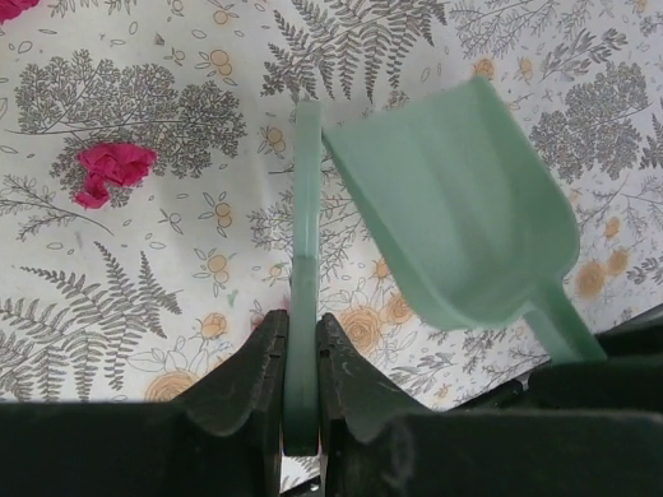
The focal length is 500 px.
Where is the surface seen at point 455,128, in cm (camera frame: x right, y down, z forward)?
(7.3, -7.1, 29.9)

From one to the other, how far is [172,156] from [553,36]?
33.2 centimetres

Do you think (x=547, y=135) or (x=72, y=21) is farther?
(x=547, y=135)

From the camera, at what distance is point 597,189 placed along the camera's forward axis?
48.3 centimetres

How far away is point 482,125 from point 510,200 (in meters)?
0.049

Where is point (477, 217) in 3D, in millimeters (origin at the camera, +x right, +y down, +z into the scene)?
(83, -18, 289)

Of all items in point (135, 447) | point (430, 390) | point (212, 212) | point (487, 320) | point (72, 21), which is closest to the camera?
point (135, 447)

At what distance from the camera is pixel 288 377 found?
0.384ft

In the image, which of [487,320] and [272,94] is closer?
[487,320]

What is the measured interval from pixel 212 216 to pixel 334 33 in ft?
0.492

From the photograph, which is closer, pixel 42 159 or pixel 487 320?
pixel 487 320

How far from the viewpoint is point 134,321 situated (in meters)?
0.316

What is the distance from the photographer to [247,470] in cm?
6.4

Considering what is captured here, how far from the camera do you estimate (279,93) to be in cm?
33.2

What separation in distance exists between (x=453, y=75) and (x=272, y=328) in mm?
323

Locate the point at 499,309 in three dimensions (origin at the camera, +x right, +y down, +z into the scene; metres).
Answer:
(0.080, 0.029, 0.242)

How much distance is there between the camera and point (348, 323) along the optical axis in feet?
1.272

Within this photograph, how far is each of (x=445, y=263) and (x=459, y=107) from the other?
10.2cm

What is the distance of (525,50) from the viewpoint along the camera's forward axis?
416 millimetres

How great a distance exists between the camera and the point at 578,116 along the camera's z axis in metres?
0.456

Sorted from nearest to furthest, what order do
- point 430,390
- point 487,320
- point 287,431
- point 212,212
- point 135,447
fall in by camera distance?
point 135,447 → point 287,431 → point 487,320 → point 212,212 → point 430,390

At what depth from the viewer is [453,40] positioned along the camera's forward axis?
0.384m

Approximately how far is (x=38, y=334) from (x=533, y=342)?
420 millimetres
